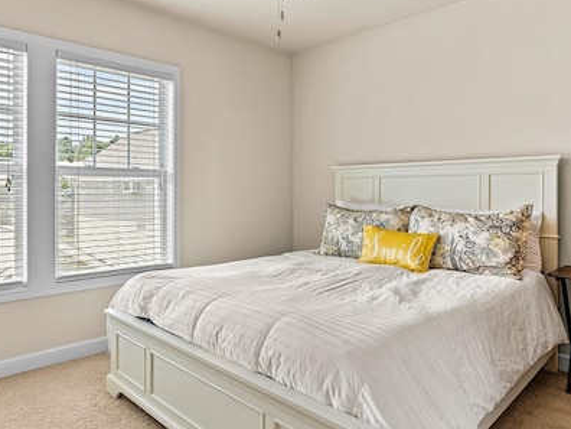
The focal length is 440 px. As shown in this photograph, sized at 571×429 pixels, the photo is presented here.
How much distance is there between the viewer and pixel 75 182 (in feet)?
9.93

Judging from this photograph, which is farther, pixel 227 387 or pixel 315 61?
pixel 315 61

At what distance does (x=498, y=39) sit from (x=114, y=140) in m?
2.93

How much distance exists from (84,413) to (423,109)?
3292mm

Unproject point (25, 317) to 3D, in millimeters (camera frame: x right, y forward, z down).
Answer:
(-1764, 2791, 694)

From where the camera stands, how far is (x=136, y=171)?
3386 mm

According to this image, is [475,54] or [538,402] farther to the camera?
[475,54]

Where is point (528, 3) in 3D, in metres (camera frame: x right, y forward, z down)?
(1.65, 3.21, -1.45)

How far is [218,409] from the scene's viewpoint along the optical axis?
184cm

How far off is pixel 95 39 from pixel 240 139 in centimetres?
154

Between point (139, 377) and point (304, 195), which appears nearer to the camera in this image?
point (139, 377)

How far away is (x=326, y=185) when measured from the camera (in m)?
4.42

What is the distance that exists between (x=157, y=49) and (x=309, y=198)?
2073mm

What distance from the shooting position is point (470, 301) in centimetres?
216

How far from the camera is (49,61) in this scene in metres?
2.82

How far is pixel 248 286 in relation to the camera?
7.35 ft

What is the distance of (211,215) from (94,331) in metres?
1.37

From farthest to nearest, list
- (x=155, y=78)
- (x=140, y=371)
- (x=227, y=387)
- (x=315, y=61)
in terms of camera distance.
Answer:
(x=315, y=61) > (x=155, y=78) > (x=140, y=371) > (x=227, y=387)

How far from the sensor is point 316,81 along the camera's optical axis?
4.45 m

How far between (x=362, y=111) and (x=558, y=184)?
1655 millimetres

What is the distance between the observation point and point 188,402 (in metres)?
1.99

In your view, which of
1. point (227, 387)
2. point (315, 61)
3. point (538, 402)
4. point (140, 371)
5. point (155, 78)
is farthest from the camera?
point (315, 61)

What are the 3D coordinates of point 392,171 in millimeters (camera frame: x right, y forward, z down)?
(889, 3845, -369)
